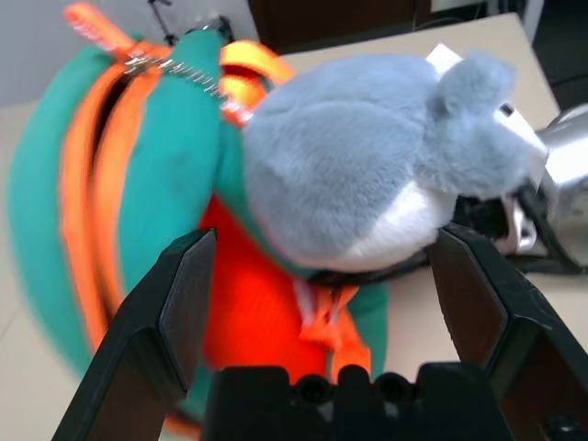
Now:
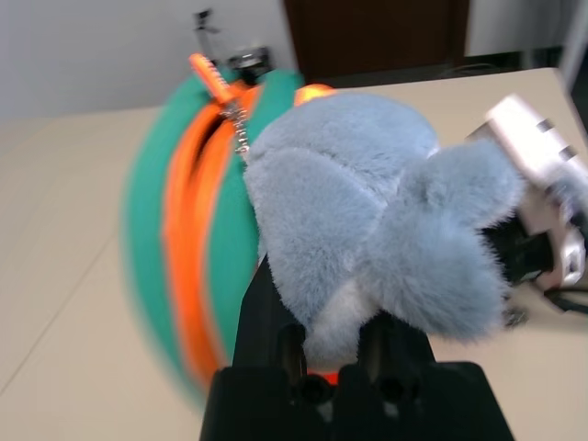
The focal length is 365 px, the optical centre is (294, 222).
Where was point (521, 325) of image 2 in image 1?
hidden
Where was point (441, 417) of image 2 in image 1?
on the gripper
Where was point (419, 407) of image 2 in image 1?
on the gripper
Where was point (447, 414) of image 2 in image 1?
on the gripper
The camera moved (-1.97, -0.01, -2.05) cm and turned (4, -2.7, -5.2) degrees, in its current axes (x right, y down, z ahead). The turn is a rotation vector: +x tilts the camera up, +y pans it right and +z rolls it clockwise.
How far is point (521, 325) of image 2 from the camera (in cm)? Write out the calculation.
Match in image 1: hidden, so can't triangulate
Depth ≈ 30.8 cm
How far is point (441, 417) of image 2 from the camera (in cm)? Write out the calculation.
Match in image 1: it moves with the camera, so can't triangulate
Depth ≈ 5.5 cm
